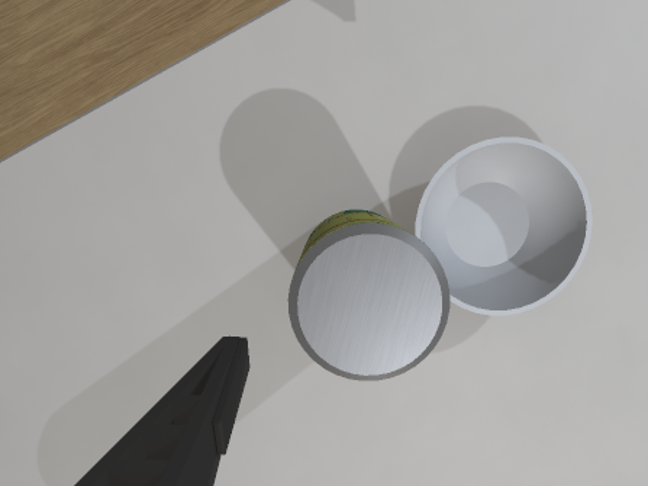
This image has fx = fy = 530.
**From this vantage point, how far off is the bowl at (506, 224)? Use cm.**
32.4 centimeters

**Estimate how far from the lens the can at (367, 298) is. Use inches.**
8.3 inches

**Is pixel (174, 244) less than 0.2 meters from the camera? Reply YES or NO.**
NO

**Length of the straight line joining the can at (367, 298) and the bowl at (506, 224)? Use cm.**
15.2 centimeters

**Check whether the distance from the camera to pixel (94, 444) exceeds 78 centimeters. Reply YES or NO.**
NO

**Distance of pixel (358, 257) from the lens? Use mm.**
208 millimeters

